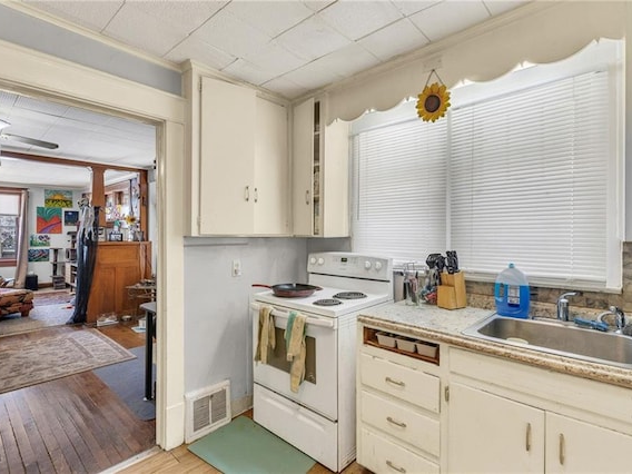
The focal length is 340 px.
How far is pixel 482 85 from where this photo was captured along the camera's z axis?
206 cm

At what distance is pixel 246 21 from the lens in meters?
1.73

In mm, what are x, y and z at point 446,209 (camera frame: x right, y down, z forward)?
(871, -181, 2234)

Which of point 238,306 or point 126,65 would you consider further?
point 238,306

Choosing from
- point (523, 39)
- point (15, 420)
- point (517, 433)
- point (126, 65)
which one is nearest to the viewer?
point (517, 433)

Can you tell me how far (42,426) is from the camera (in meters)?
2.45

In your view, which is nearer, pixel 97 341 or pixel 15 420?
pixel 15 420

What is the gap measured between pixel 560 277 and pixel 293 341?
151cm

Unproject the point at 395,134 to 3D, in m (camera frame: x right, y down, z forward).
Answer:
(0.59, -0.76, 2.50)

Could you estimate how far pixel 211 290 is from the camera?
7.99 ft

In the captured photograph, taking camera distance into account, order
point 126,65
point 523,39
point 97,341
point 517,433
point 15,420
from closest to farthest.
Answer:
point 517,433 → point 523,39 → point 126,65 → point 15,420 → point 97,341

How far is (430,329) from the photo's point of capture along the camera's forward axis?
1.60 m

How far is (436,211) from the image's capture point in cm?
229

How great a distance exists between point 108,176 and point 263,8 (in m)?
6.24

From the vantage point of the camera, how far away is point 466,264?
2132mm

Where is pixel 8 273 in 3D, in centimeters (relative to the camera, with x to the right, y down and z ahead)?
(-688, 81, 775)

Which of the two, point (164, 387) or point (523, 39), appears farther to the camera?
point (164, 387)

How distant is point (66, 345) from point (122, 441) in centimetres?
259

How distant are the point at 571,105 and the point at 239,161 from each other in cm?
195

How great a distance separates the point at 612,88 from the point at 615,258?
2.72 ft

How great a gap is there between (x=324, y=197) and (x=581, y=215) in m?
1.57

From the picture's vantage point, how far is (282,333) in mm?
2189

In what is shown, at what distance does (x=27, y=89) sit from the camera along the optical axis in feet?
5.52
